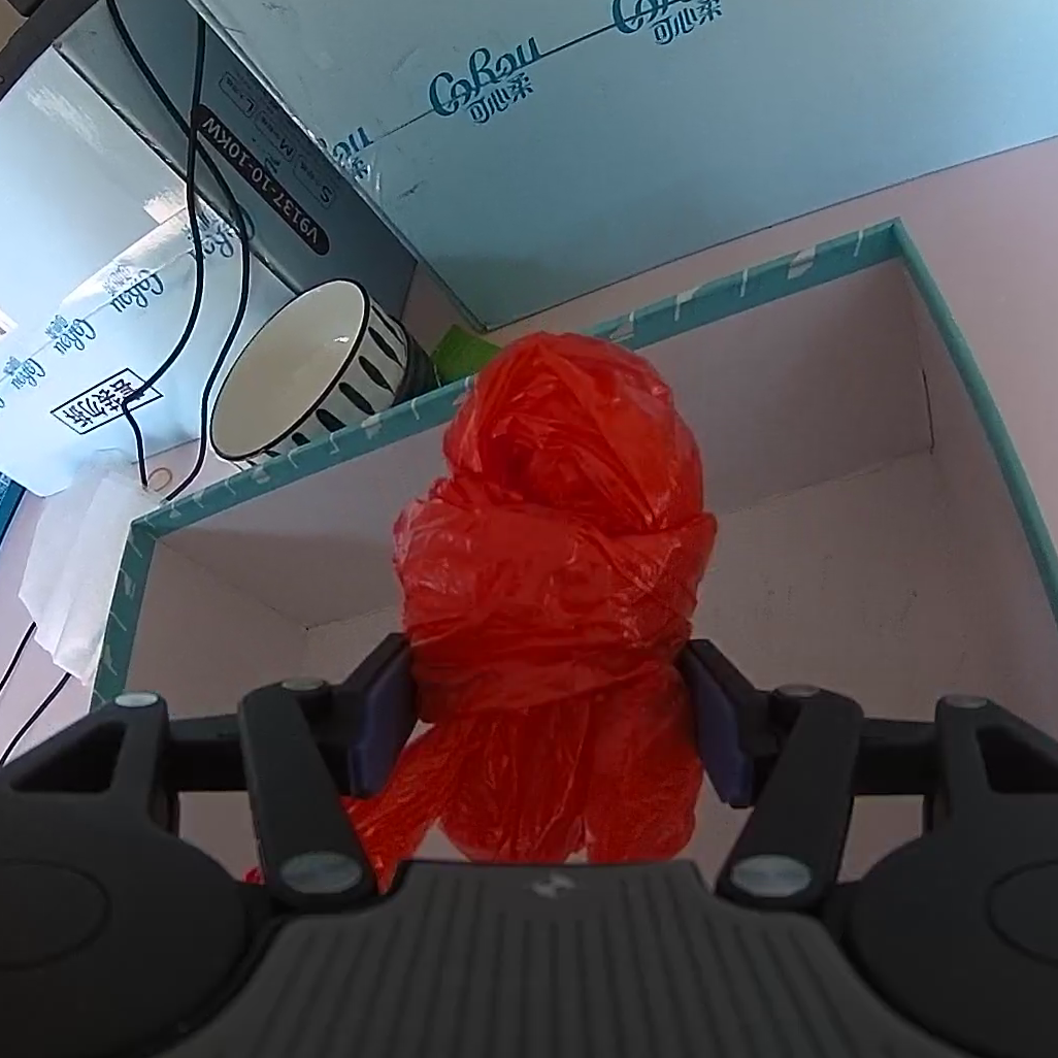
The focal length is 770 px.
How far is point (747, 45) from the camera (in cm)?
27.7
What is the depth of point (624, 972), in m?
0.046
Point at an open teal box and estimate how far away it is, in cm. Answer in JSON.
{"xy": [994, 420], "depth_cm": 14.2}
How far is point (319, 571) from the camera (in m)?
0.319
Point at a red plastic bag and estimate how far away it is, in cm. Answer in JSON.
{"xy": [556, 564], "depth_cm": 11.6}
